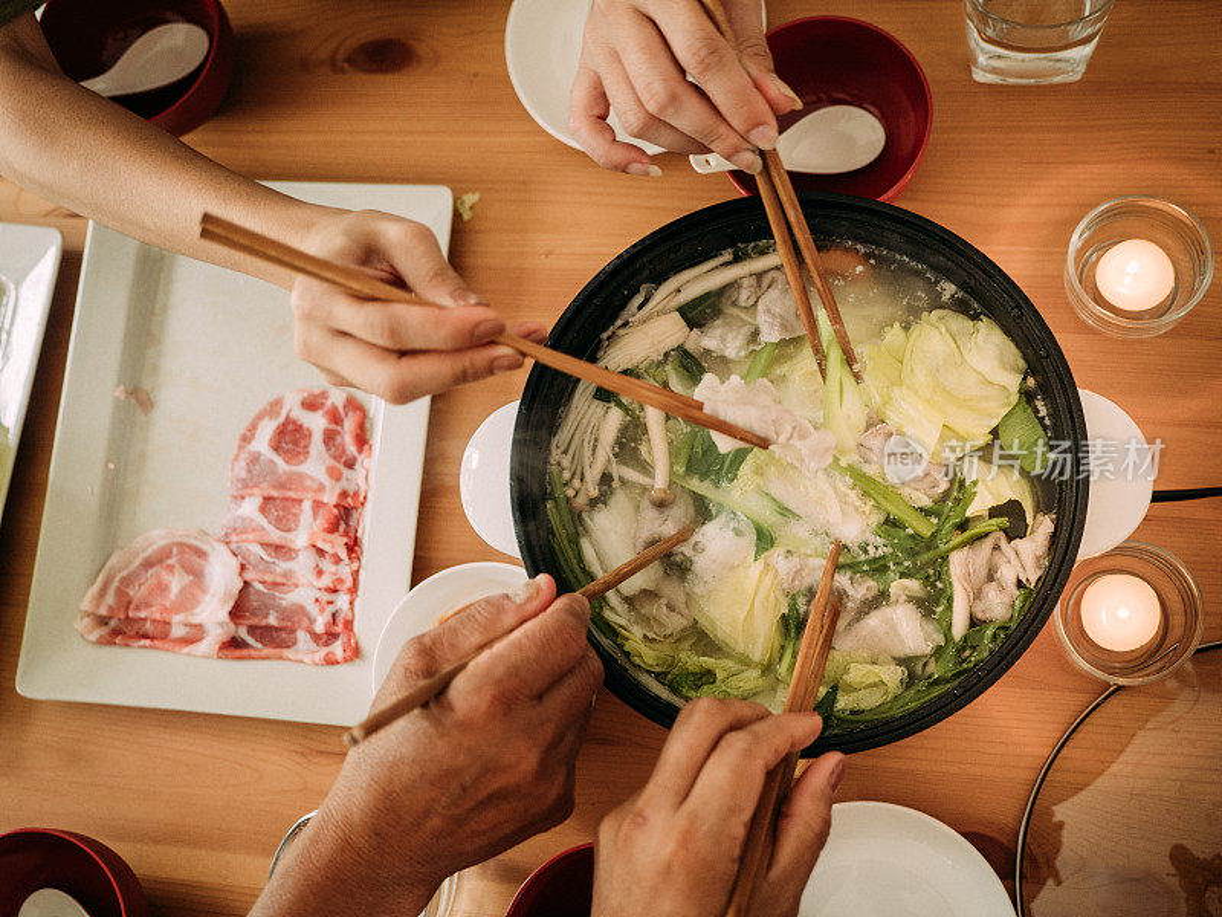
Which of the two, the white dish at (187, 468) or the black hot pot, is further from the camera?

I'd go with the white dish.

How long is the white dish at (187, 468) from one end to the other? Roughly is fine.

My estimate is 29cm.

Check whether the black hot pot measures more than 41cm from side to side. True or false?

False

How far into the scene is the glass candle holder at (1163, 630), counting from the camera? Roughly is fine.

50cm.

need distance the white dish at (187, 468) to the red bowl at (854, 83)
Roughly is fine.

40cm or so.

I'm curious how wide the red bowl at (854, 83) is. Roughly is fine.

Close to 11cm.

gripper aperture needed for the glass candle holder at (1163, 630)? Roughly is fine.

That'd be about 7cm.

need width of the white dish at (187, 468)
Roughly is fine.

Around 20cm across.

